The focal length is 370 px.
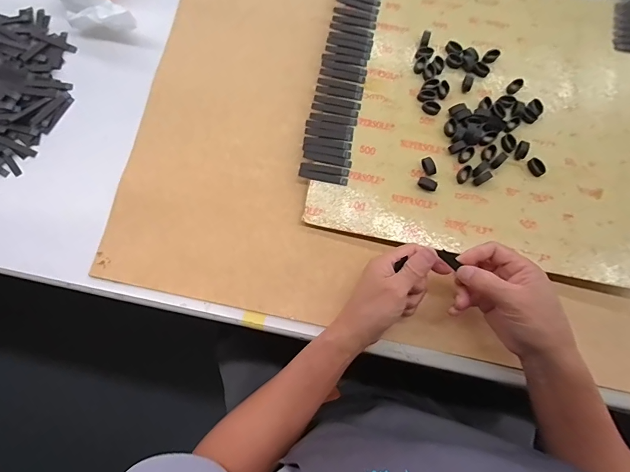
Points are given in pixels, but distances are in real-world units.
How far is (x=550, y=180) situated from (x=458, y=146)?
11.6cm

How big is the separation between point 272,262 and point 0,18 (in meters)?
0.508

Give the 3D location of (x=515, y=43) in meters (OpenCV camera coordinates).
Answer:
(0.268, -0.260, 0.532)

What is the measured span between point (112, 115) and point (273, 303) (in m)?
0.338

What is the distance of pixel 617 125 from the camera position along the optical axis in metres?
0.504

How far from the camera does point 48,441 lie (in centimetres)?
136.8

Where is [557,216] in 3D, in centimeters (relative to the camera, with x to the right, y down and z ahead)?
(28.3, -2.3, 46.8)

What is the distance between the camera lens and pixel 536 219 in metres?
0.464

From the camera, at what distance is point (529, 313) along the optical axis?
363mm

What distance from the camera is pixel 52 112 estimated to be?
0.463 metres

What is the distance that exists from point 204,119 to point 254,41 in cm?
14.1

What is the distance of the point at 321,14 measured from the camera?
530 mm

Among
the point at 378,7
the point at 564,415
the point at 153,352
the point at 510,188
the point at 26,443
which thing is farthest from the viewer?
the point at 26,443

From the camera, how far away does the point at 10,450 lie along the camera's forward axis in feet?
4.108

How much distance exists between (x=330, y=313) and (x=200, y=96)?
0.331 metres

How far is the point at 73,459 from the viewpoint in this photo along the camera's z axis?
1388 mm

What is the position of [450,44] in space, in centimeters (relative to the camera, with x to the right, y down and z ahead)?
(17.4, -24.9, 50.5)

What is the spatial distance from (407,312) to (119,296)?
32.9 cm

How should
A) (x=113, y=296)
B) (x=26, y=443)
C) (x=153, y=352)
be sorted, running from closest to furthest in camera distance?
1. (x=113, y=296)
2. (x=153, y=352)
3. (x=26, y=443)

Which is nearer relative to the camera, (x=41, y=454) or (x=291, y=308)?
(x=291, y=308)

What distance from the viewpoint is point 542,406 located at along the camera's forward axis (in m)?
0.390

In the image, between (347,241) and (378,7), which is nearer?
(347,241)
